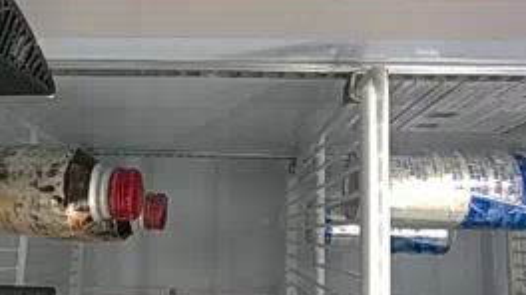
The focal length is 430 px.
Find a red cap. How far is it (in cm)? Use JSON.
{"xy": [128, 184], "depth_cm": 30.4}
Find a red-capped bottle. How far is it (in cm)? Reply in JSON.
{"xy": [28, 190], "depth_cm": 29.2}
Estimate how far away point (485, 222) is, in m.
0.268
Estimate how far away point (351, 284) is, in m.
0.568
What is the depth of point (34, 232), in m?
0.308
